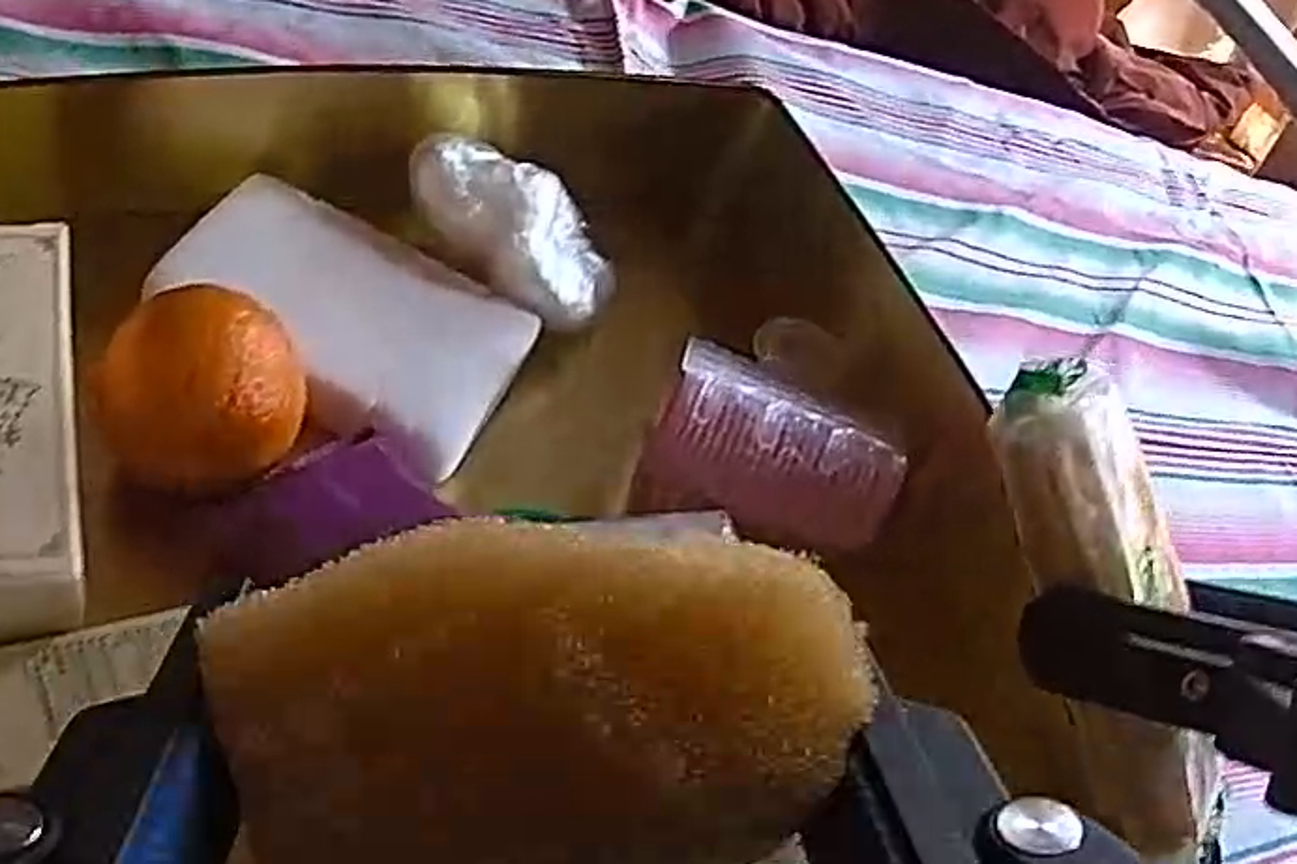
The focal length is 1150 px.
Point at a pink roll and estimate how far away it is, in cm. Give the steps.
Pixel: (767, 446)
Edge pixels: (657, 422), (888, 516)
Apparent span = sqrt((888 - 657)^2 + (516 - 422)^2) = 249 px
Actual span: about 6.5 cm
Distance from the camera = focal length * actual span / apparent span = 1150 * 6.5 / 249 = 30.0 cm
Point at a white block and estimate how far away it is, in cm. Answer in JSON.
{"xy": [379, 325], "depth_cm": 30.0}
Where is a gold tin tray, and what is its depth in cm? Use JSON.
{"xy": [844, 225], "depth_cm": 33.0}
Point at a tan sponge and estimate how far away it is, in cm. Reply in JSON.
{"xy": [540, 703], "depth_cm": 9.0}
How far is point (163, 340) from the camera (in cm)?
24.8
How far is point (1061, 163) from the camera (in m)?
0.511
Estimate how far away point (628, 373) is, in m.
0.334
